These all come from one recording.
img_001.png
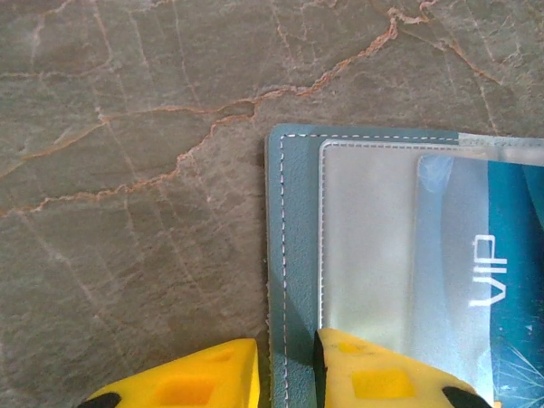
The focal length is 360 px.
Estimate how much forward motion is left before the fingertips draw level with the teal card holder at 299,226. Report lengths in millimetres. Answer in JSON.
{"answer_mm": 16}
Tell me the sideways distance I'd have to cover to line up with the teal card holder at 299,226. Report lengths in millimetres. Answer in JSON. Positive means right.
{"right_mm": 2}
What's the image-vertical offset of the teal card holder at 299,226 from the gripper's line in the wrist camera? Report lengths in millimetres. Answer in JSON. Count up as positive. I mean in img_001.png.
{"up_mm": 28}
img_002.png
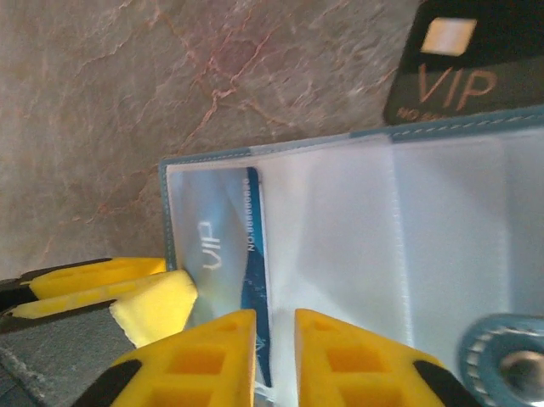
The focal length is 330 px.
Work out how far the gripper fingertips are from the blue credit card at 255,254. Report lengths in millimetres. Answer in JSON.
{"answer_mm": 34}
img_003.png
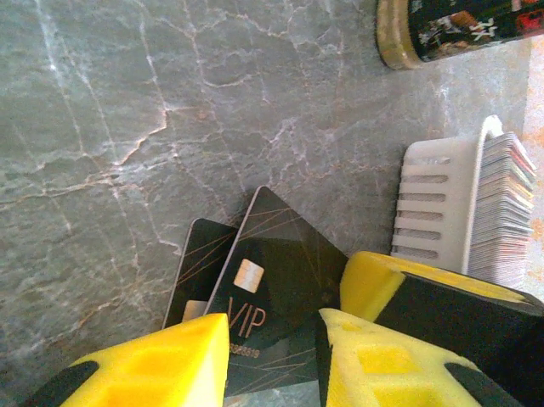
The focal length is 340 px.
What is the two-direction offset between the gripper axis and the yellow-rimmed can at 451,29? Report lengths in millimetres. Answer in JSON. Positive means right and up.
{"right_mm": 74, "up_mm": 77}
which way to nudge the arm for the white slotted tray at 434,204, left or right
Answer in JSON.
{"answer": "right"}
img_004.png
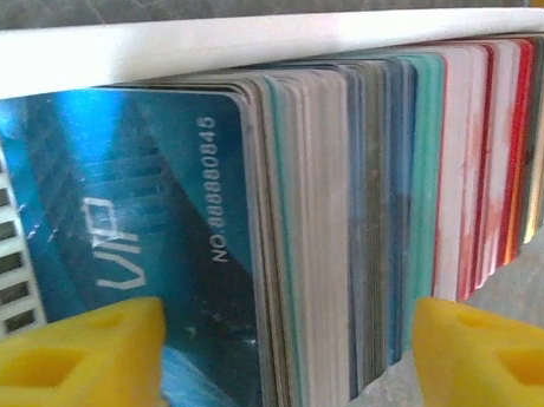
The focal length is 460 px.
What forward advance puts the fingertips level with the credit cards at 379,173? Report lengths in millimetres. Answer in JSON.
{"answer_mm": 24}
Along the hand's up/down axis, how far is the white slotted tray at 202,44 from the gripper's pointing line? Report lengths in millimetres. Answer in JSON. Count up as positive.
{"up_mm": 54}
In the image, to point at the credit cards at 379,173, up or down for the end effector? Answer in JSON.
{"answer": "up"}
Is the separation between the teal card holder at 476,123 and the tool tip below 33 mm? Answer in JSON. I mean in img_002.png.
{"answer": false}
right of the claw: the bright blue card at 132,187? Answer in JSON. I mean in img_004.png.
{"answer": false}
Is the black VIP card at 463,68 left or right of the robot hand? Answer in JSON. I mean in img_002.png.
{"answer": "right"}
